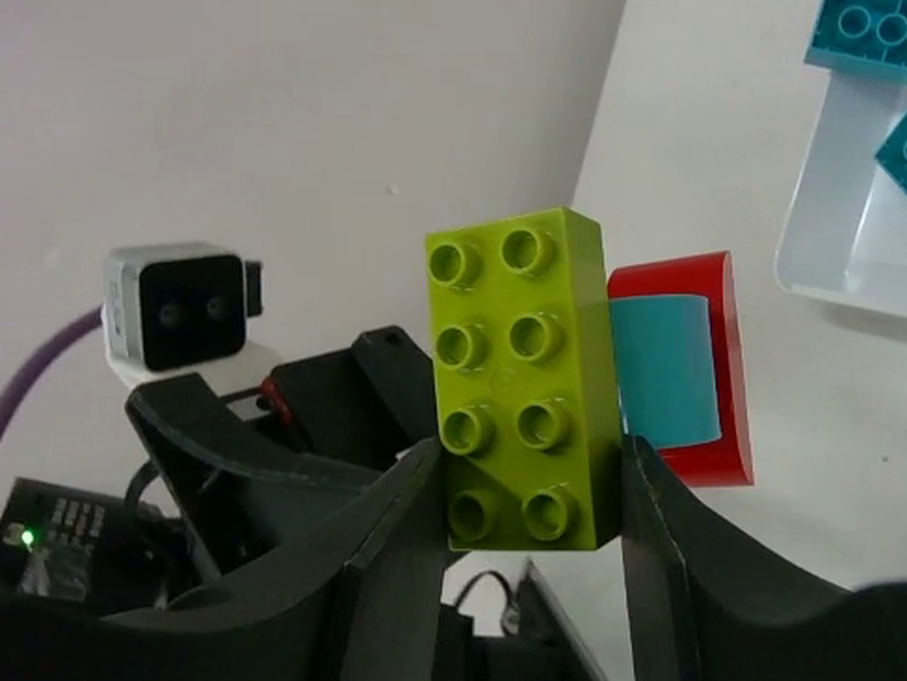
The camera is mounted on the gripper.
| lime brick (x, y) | (519, 380) |
